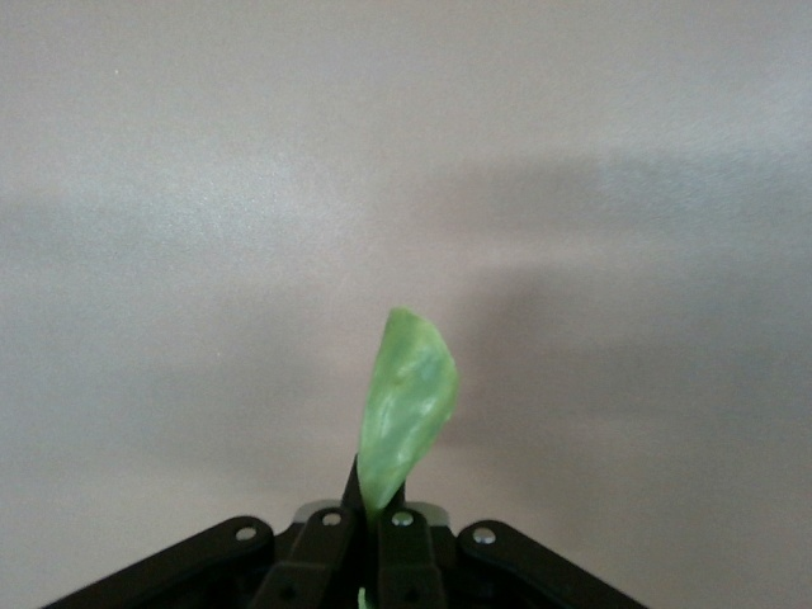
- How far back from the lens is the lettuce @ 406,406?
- The depth is 13.9 centimetres.
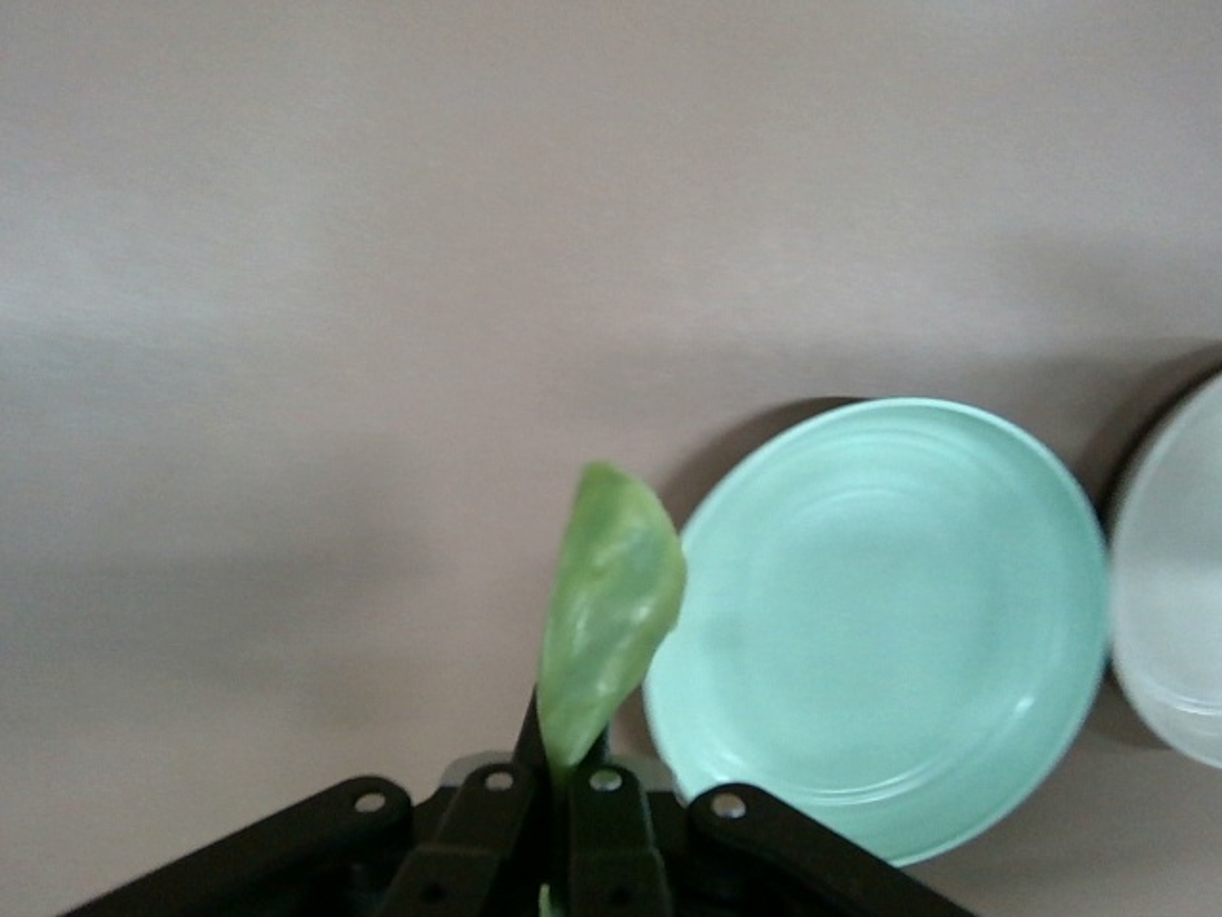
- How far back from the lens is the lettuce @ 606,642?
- The depth is 13.2 centimetres.
